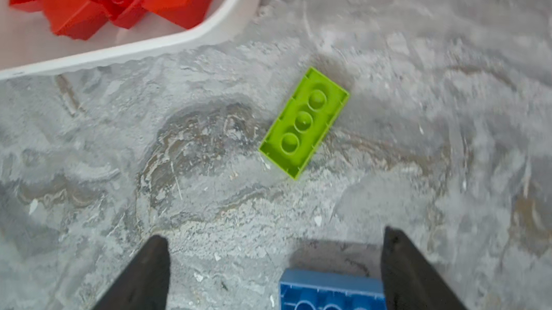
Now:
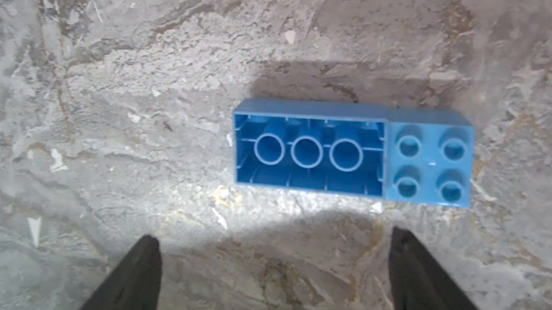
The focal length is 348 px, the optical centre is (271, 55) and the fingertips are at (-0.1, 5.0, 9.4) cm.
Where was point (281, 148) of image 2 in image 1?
out of view
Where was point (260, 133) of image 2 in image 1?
[298, 299]
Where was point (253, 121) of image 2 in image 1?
[293, 289]
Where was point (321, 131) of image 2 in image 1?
[343, 300]
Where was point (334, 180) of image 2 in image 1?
out of view
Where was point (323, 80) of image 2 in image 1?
[343, 256]
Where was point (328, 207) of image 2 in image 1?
out of view
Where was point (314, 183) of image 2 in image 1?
out of view
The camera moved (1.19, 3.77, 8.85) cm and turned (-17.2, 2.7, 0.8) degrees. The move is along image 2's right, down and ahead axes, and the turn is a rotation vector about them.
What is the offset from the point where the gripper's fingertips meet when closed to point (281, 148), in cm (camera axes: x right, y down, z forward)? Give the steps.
In image 1: out of view, so can't triangulate
Estimated depth: about 15.0 cm
Right of the camera: about 0.5 cm
Down from the camera: about 3.8 cm
From the fingertips = (right, down, depth) - fingertips = (0.5, 3.8, 15.0) - (-0.1, 5.0, 9.4) = (0.6, -1.2, 5.6) cm
Between the fingers? no
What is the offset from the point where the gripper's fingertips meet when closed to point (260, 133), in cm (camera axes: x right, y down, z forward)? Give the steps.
In image 1: (298, 299)
Lens distortion: small, but non-square pixels can throw off triangulation
Estimated depth: about 15.1 cm
Right of the camera: about -0.4 cm
Down from the camera: about 3.2 cm
From the fingertips = (right, down, depth) - fingertips = (-0.4, 3.2, 15.1) - (-0.1, 5.0, 9.4) = (-0.3, -1.8, 5.7) cm
Between the fingers? no
